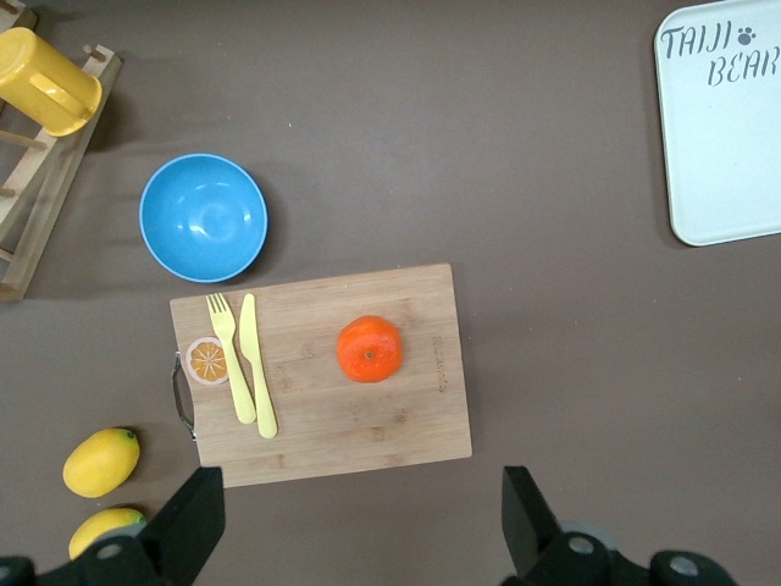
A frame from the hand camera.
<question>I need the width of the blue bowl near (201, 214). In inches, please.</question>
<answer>5.1 in or so.</answer>
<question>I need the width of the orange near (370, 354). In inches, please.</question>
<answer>2.7 in or so.</answer>
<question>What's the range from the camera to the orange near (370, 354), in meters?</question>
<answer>0.496 m or so.</answer>
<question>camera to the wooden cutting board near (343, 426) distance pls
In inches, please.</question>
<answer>22.2 in from the camera.</answer>
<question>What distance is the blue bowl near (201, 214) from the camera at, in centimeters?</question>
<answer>It's roughly 53.1 cm from the lens.</answer>
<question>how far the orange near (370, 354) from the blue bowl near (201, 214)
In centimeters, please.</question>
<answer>I'd say 24.8 cm.</answer>
